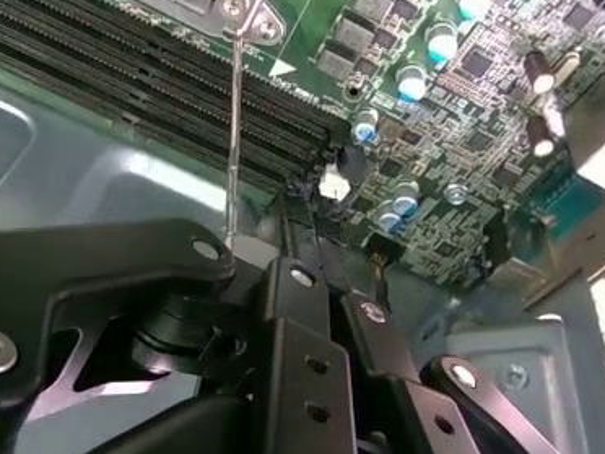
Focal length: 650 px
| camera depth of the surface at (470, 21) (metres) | 0.188 |
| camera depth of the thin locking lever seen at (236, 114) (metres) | 0.207 |
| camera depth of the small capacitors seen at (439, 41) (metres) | 0.184 |
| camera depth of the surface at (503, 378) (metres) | 0.184 |
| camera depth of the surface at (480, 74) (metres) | 0.198 |
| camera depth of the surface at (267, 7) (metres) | 0.190 |
